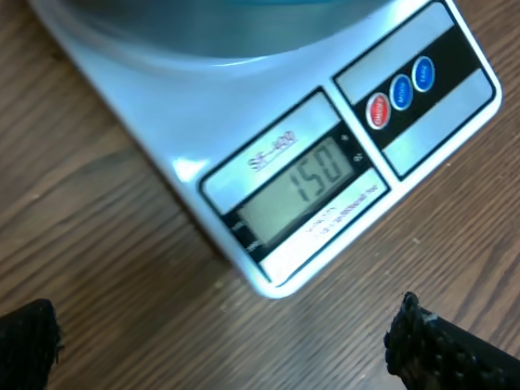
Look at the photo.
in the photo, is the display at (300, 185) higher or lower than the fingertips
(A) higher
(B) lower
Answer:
A
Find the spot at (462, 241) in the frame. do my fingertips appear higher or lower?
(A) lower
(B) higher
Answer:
A
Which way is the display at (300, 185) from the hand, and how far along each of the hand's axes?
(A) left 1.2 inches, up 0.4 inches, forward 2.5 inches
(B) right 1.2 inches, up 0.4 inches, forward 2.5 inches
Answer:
B
